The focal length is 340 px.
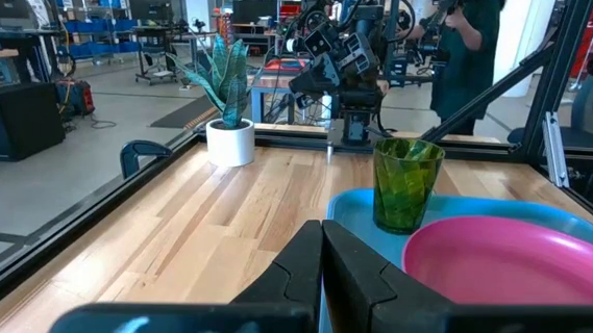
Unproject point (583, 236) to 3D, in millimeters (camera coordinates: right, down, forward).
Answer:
(387, 95, 451)

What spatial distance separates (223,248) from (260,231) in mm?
59

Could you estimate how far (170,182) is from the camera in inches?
23.41

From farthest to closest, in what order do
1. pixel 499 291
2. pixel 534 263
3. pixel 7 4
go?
pixel 7 4 > pixel 534 263 > pixel 499 291

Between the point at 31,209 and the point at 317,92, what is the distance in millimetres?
2350

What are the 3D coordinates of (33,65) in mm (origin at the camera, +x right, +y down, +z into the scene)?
(-2611, -1010, 3329)

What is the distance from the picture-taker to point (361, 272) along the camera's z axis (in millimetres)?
70

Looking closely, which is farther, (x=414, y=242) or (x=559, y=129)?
(x=559, y=129)

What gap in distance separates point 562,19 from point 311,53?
1.512ft

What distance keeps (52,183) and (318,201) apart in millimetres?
2649

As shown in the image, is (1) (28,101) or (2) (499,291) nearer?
(2) (499,291)

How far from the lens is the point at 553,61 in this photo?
646mm

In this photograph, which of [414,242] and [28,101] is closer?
[414,242]

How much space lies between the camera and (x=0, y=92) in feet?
8.714

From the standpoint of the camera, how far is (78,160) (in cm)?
284.7

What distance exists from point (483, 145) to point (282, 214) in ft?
1.740

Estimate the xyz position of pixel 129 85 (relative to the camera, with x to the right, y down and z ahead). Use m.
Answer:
(-2.528, -1.222, 5.108)

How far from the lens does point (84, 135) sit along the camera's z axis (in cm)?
339.8

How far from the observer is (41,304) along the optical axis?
332 millimetres

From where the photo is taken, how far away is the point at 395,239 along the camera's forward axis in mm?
451

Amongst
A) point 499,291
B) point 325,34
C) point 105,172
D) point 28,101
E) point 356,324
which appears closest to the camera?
point 356,324

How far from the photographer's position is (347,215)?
503 millimetres

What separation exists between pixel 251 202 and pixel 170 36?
473.4 centimetres
